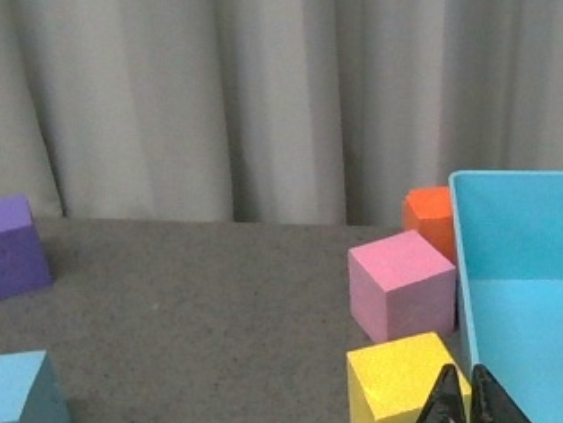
closest to lens, pixel [531, 400] or pixel [250, 88] ... pixel [531, 400]
farther from viewpoint pixel [22, 77] vs pixel [465, 215] ... pixel [22, 77]
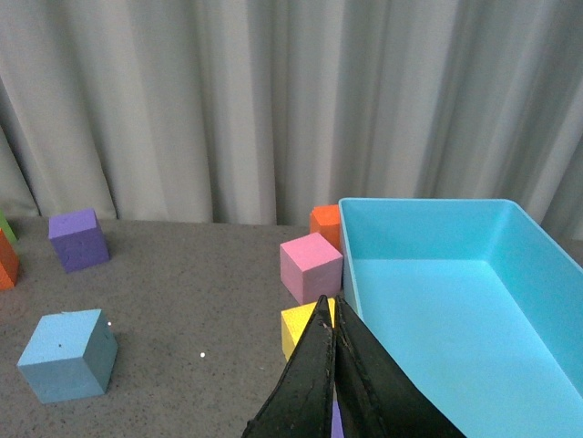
closest to lens, pixel [472, 388] or pixel [46, 151] ... pixel [472, 388]
farther from viewpoint pixel [284, 300] vs pixel [95, 172] ... pixel [95, 172]
